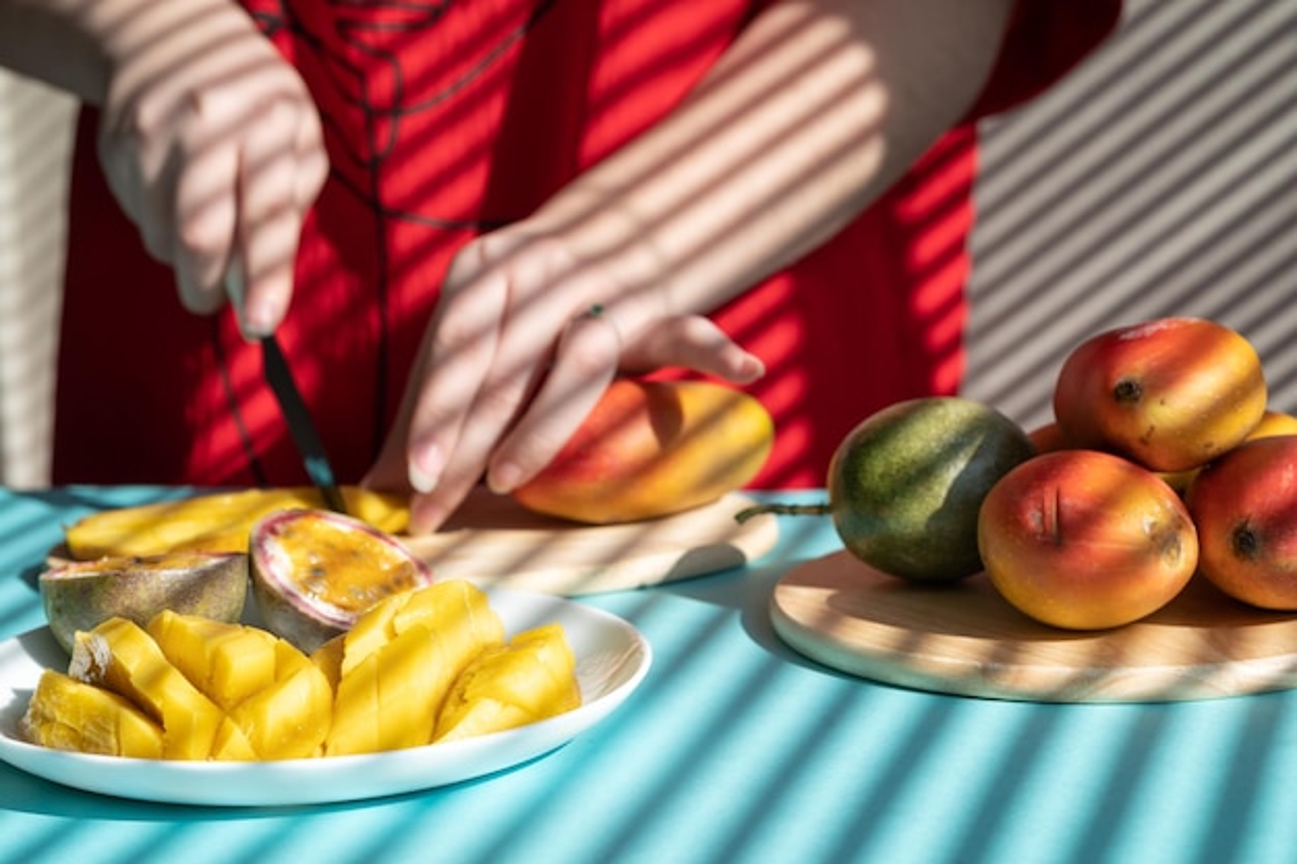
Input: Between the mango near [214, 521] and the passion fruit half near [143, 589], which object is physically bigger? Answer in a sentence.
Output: Measured along its longest side, the larger of the passion fruit half near [143, 589] and the mango near [214, 521] is the mango.
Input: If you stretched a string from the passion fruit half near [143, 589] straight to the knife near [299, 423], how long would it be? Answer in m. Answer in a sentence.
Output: In the real scene, the passion fruit half near [143, 589] and the knife near [299, 423] are separated by 0.217 m, point to point.
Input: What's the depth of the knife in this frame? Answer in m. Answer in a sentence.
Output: From the viewpoint of this photo, the knife is 0.938 m away.
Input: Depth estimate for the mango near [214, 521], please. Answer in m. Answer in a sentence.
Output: Along the camera's viewing axis, the mango near [214, 521] is 0.899 m out.
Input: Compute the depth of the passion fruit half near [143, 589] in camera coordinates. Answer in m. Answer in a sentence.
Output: Relative to the camera, the passion fruit half near [143, 589] sits at a depth of 0.727 m.
